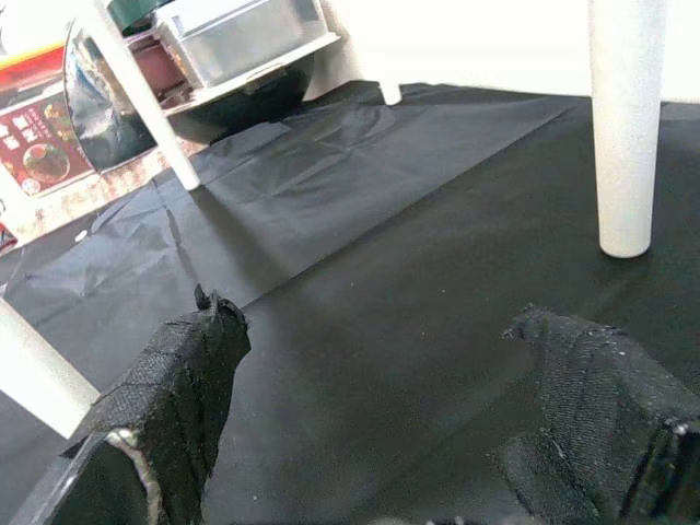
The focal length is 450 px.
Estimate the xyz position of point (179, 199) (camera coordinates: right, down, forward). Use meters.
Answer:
(-0.251, -0.093, 0.636)

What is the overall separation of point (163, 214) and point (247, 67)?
0.318m

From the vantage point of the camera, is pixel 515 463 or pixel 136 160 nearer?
pixel 515 463

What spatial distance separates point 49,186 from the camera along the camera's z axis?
1.023 m

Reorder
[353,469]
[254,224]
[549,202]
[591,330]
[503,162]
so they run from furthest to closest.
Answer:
[254,224], [503,162], [549,202], [353,469], [591,330]

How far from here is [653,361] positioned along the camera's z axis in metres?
0.073

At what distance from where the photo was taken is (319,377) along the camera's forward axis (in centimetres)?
26.8

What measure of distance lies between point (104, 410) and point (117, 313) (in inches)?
16.15

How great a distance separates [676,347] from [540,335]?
0.504ft

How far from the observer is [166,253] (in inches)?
19.69

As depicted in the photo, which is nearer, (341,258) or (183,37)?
(341,258)

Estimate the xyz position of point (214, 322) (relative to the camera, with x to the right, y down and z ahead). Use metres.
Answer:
(-0.027, 0.011, 0.087)

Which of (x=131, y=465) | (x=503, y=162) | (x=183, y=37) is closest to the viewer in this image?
(x=131, y=465)

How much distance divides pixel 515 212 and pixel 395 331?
13.9 centimetres

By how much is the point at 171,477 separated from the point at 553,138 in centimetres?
42.3

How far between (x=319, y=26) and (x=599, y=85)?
0.698m

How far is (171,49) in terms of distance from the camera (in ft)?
2.570

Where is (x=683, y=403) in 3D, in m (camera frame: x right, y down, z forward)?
(0.046, 0.020, 0.063)

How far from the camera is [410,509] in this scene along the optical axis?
18.7 centimetres

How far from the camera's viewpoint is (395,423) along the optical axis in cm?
22.4

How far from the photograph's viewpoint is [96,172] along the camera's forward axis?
1.029 m

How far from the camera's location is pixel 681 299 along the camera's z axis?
222mm
